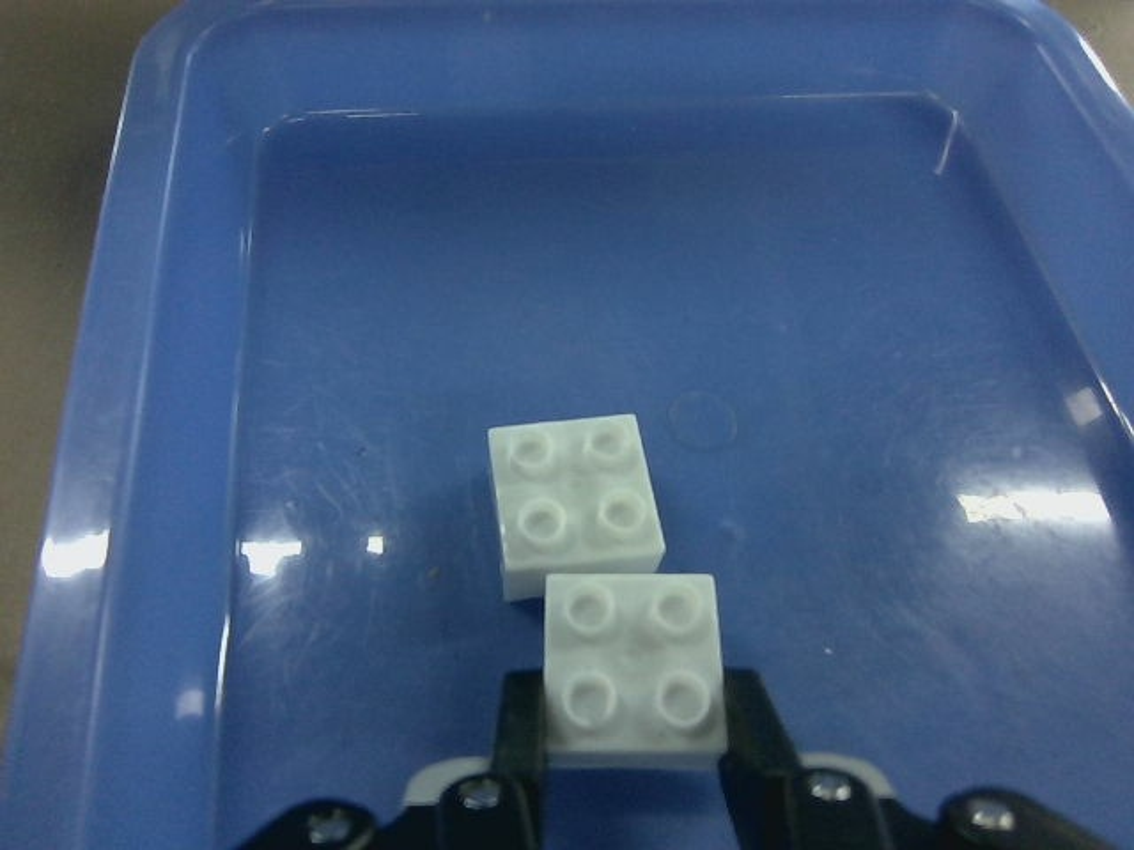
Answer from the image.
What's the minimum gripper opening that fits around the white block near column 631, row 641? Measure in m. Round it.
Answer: 0.03 metres.
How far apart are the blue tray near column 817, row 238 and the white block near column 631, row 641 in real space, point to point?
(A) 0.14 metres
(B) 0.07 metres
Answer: A
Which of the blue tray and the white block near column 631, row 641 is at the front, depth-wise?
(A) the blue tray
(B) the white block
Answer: B
